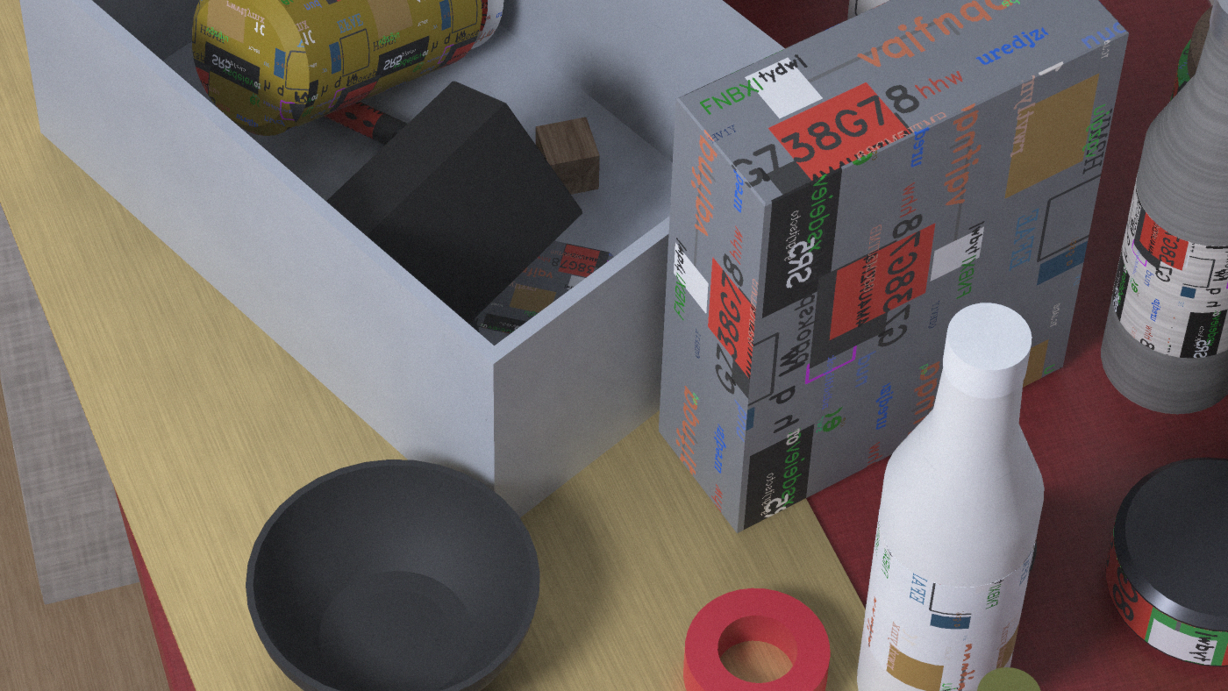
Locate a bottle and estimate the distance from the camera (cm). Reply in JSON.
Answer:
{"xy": [956, 520], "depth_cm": 135.3}

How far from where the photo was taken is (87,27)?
1544mm

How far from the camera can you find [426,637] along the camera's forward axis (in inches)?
58.70

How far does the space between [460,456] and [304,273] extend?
100 mm

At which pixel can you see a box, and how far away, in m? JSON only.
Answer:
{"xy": [460, 199], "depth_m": 1.510}

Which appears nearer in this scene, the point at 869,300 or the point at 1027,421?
the point at 869,300

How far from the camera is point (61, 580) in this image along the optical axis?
253.7 cm

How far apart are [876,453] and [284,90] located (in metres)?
0.294

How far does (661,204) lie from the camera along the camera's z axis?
5.352ft

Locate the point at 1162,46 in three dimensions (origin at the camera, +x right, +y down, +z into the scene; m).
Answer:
(0.253, -0.138, 1.701)

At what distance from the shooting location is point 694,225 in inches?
56.14

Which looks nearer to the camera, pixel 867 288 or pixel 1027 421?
pixel 867 288

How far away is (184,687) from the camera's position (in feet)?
4.861

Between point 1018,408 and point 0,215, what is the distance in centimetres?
103.4

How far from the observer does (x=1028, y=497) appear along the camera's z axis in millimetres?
1361

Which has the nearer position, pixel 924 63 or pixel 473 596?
pixel 924 63

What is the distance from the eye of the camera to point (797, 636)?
1477 mm

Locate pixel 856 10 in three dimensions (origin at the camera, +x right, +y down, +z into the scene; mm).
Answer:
(108, -149, 1635)

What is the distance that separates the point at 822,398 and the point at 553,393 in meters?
0.108
